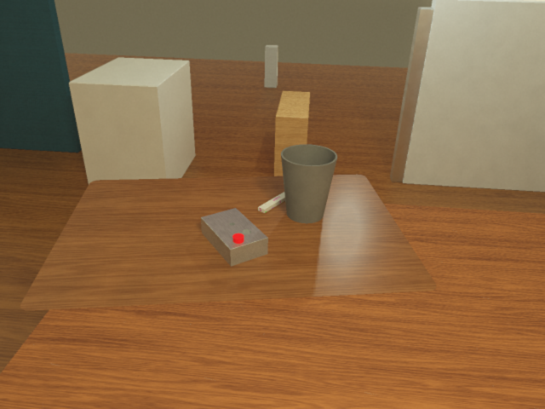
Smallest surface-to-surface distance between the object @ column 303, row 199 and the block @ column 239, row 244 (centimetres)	8
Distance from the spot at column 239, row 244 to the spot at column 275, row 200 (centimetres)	18
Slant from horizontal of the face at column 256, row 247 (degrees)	90
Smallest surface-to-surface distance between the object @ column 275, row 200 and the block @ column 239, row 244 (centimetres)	6
